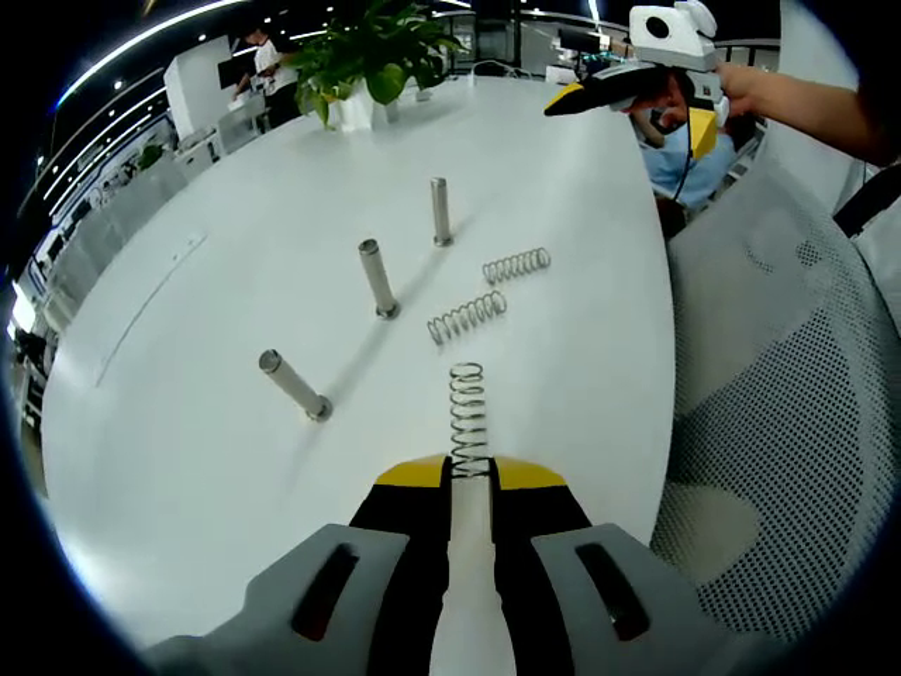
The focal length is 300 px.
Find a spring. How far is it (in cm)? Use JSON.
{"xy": [489, 306], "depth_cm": 20.6}
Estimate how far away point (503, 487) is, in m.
0.086
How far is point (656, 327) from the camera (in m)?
0.193
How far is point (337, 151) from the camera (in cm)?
43.5
